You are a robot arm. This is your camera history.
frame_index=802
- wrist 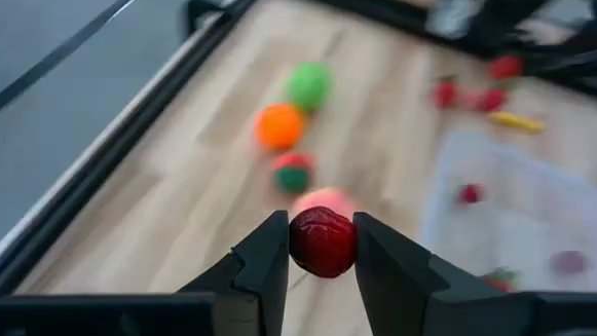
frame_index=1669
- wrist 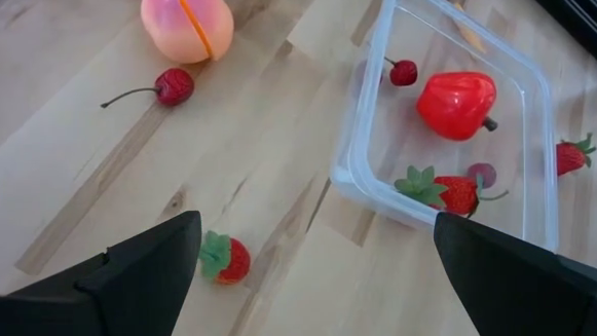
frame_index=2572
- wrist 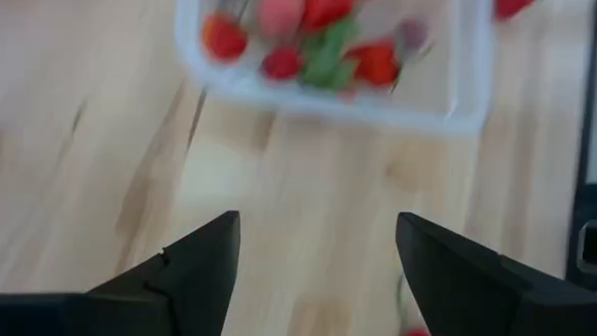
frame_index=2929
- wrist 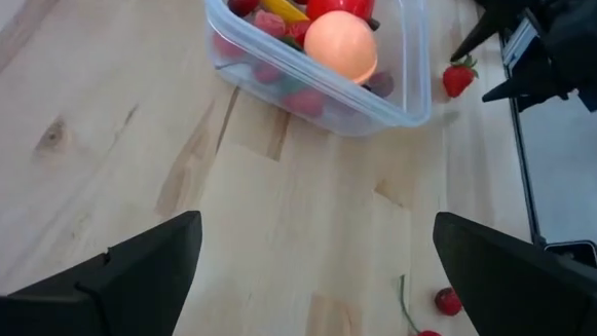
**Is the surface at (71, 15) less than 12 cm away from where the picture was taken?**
no

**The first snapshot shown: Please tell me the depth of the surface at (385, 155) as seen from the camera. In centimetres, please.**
40.7

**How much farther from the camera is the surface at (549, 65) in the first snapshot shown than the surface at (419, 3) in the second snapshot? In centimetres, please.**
27.1

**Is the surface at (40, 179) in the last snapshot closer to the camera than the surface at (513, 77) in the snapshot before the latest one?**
yes

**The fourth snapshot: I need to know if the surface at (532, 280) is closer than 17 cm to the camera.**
yes

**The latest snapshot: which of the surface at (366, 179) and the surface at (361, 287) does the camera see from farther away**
surface at (366, 179)

